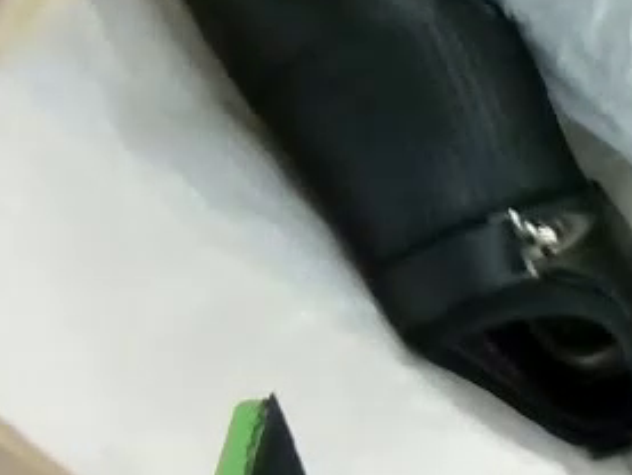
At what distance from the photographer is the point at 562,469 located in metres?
0.306

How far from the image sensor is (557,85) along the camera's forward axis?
0.287m

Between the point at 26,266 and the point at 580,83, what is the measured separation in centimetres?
21.4

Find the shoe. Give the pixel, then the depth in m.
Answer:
(411, 186), 0.269 m

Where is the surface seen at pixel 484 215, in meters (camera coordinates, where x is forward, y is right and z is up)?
(0.265, 0.055, 0.007)

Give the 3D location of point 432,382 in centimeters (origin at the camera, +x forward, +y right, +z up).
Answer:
(29.6, 4.2, -5.3)

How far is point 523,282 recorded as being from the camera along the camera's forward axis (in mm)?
266

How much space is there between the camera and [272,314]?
285 millimetres

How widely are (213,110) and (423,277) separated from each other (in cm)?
9.6

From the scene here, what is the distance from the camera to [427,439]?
0.994 ft

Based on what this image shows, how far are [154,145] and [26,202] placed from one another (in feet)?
0.174

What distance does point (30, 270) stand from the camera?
29.8 centimetres

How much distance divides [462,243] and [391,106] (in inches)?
2.00

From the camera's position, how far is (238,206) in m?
0.282

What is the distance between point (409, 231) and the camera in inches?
10.77
